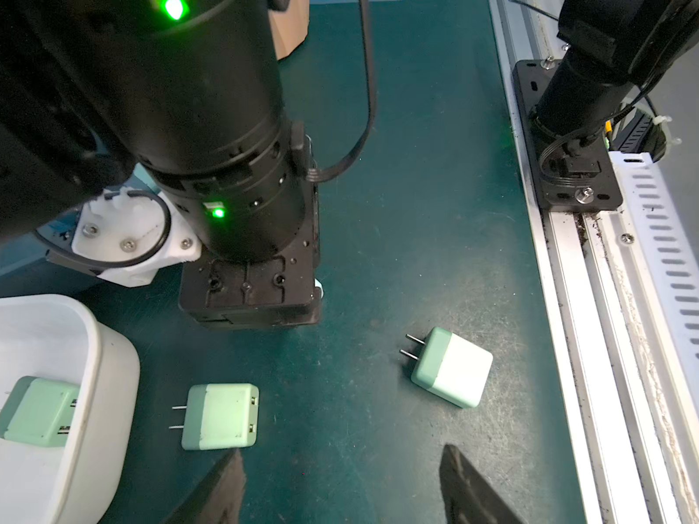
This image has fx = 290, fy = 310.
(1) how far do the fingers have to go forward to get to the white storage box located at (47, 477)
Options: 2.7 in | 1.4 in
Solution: 2.7 in
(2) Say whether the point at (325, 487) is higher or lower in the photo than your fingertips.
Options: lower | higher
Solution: lower
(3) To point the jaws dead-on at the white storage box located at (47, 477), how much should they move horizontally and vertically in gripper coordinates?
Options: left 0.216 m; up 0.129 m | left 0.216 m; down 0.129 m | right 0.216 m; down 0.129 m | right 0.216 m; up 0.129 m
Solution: left 0.216 m; down 0.129 m
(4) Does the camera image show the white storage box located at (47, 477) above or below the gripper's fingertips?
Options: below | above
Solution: below
